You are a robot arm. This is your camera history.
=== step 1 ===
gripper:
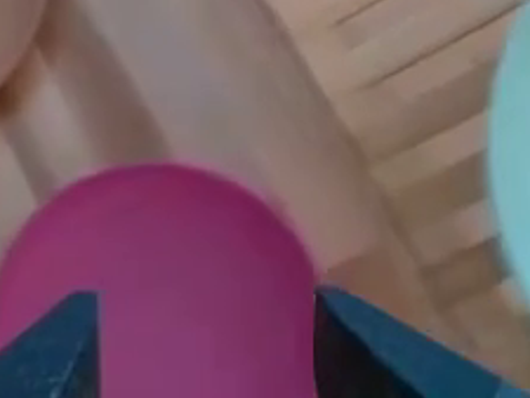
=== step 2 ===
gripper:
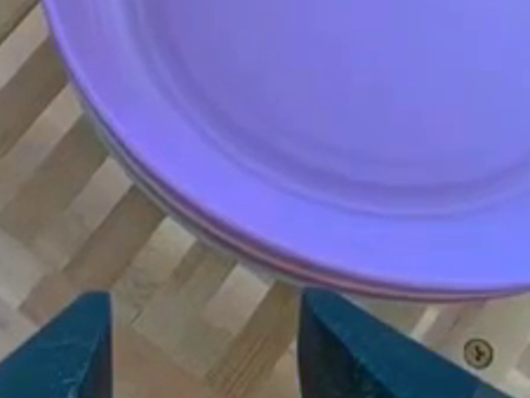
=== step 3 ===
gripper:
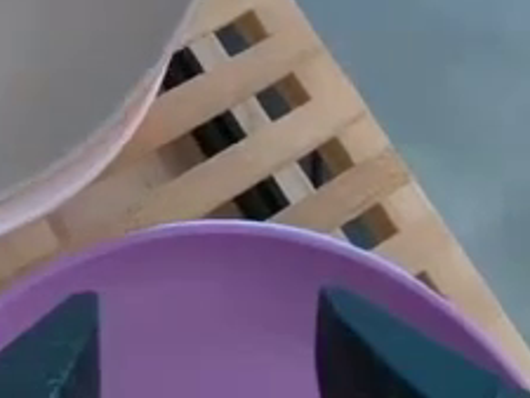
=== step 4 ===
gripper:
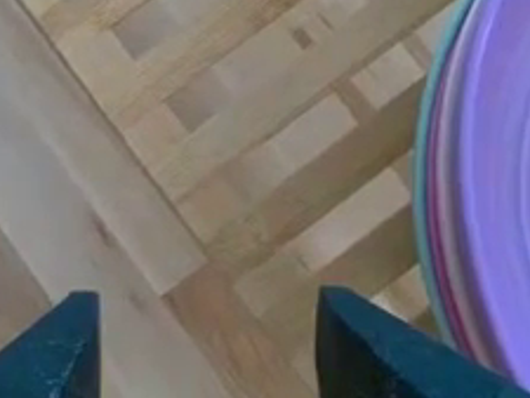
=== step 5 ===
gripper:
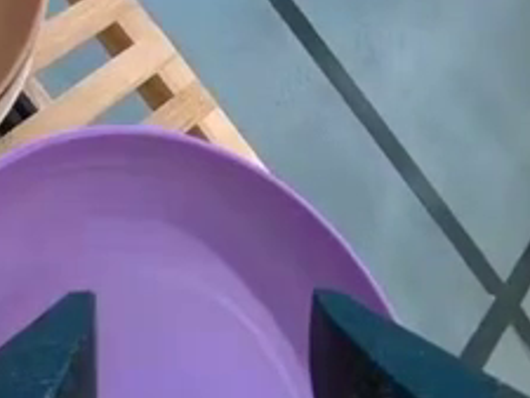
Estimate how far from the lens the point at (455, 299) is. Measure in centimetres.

About 198.0 cm.

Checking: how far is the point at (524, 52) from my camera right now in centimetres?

About 245.3 cm.

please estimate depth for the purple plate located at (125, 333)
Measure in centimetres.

About 23.3 cm.

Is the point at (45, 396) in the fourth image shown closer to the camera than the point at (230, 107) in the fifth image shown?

Yes.

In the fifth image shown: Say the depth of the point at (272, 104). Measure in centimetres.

About 178.4 cm.

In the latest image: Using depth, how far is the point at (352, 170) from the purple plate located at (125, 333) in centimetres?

About 166.4 cm.

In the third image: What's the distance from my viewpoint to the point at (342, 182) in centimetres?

About 27.0 cm.

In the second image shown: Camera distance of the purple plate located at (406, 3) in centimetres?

About 23.2 cm.

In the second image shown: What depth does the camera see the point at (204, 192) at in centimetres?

About 18.5 cm.

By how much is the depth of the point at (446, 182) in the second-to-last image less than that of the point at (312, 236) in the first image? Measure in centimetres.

27.1 cm.

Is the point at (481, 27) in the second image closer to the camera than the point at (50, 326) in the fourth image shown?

No.

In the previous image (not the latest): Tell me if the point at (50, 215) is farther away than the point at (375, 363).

Yes.

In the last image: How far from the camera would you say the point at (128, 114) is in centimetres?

About 31.1 cm.

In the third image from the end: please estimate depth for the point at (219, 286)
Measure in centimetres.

About 20.5 cm.

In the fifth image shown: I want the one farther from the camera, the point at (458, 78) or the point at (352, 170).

The point at (458, 78).

